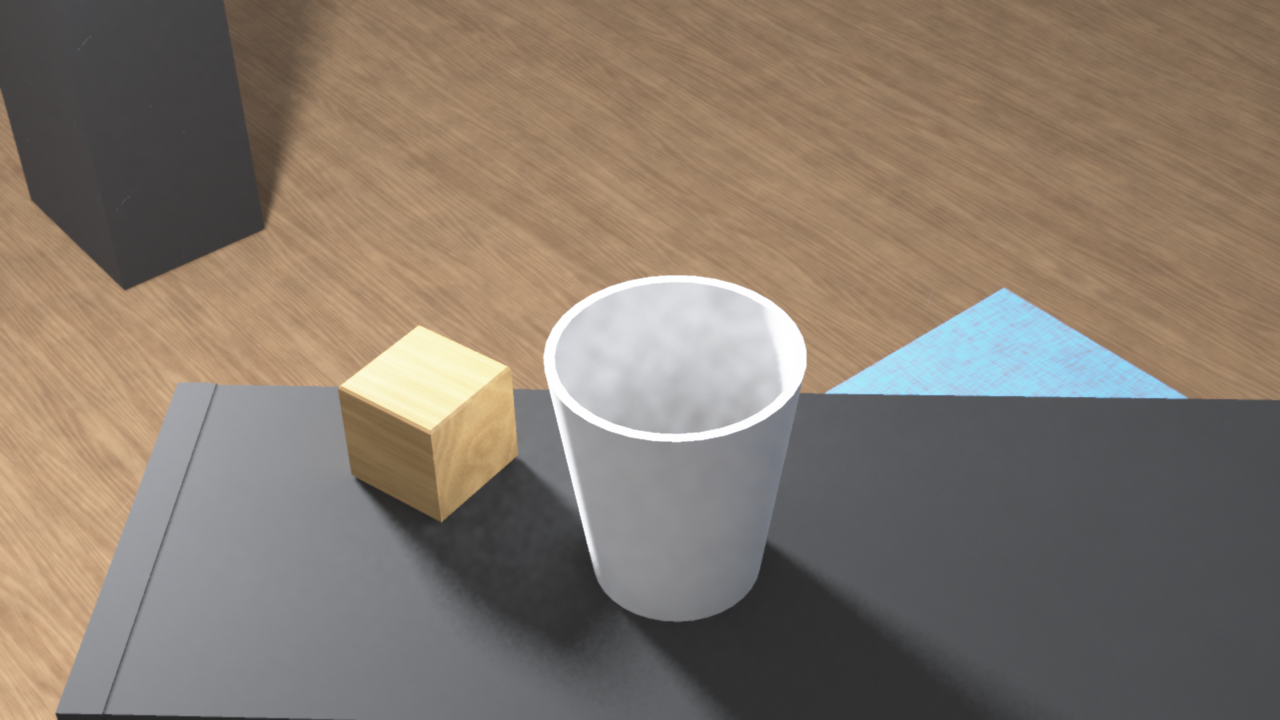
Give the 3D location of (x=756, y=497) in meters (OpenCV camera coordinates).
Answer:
(0.035, 0.041, 0.555)

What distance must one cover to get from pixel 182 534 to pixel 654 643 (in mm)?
167

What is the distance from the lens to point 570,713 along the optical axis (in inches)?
21.93

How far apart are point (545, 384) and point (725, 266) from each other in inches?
14.34

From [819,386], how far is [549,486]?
1861 millimetres

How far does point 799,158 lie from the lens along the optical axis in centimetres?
290.9

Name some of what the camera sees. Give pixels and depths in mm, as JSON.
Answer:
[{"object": "cube", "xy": [429, 422], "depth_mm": 599}]

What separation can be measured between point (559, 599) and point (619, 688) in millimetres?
42

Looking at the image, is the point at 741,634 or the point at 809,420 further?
the point at 809,420

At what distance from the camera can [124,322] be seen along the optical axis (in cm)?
261.4

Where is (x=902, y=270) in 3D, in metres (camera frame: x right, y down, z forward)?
(0.381, -0.130, 2.675)

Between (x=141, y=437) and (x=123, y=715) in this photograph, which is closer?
(x=123, y=715)

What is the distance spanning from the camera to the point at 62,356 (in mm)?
2557

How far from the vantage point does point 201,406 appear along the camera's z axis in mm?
671

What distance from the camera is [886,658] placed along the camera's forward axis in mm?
572

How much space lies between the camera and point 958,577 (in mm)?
598

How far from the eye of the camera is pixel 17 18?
2519mm

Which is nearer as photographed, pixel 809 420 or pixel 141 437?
pixel 809 420
